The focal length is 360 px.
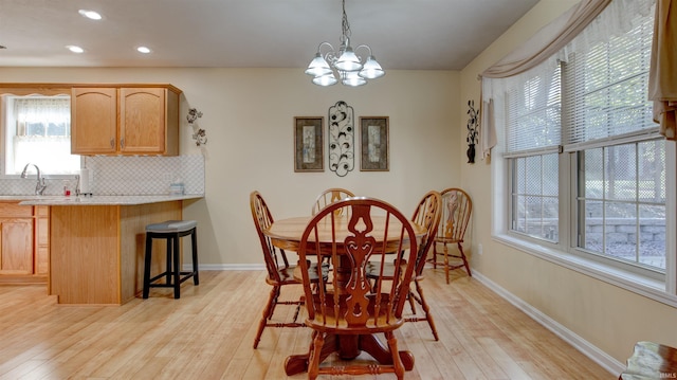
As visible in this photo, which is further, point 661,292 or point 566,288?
point 566,288

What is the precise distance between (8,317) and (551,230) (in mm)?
4241

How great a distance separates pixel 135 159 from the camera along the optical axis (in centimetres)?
420

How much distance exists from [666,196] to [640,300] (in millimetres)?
528

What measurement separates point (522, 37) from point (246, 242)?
11.3 feet

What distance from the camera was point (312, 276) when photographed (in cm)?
217

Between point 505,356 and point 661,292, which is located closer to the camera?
point 661,292

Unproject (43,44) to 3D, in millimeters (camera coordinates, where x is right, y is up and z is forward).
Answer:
(-2897, 1425, 3514)

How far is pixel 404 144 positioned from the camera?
14.2ft

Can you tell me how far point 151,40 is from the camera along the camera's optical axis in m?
3.41

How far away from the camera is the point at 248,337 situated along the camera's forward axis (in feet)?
7.84

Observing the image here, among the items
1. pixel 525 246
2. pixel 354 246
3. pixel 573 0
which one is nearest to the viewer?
pixel 354 246

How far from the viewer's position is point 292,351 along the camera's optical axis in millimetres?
2174

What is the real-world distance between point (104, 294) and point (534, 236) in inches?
143

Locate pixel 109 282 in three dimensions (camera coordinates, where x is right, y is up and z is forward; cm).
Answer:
(-193, -77, 300)

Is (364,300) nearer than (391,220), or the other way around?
(364,300)

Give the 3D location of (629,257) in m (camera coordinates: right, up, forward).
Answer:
(1.64, -0.38, 2.01)

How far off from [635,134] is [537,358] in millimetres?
1349

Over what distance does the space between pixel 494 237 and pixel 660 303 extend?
177cm

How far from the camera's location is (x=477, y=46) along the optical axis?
11.7ft

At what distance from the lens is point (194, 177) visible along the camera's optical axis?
422 cm

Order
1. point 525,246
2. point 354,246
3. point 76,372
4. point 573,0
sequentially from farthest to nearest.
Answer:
point 525,246, point 573,0, point 76,372, point 354,246

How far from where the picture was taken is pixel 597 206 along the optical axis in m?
2.27
